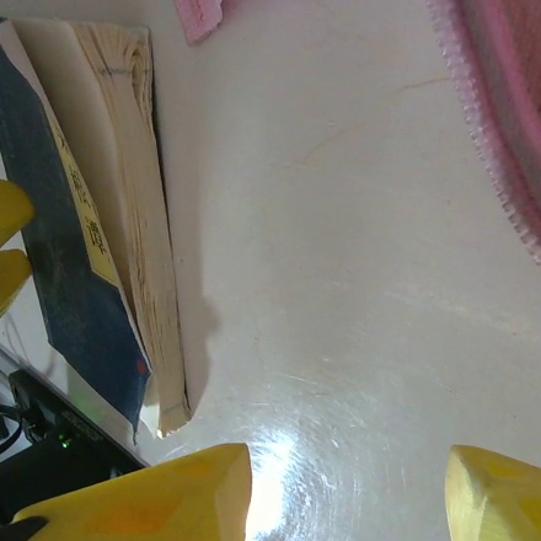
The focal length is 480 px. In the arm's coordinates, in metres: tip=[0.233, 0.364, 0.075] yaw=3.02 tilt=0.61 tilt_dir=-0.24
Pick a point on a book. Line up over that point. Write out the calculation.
Book: pixel (86, 234)
Where the gripper would land: (468, 343)
Error right in the picture ≈ -0.176 m
Error up in the picture ≈ 0.008 m
Picture right, in the arm's axes = (cos(yaw), sin(yaw)) = (cos(3.02), sin(3.02)) = (-0.993, 0.121)
Picture up, in the arm's axes = (-sin(yaw), cos(yaw)) = (-0.121, -0.993)
Move = error right × picture right + error up × picture up = -0.176 × (-0.993, 0.121) + 0.008 × (-0.121, -0.993) = (0.174, -0.029) m
Target = tip + move = (0.233, 0.364) + (0.174, -0.029) = (0.407, 0.335) m
Length of the move = √(0.174² + (-0.029)²) = 0.176 m
Lined up before the move (within 0.02 m)? 0.176 ≥ 0.02, so no
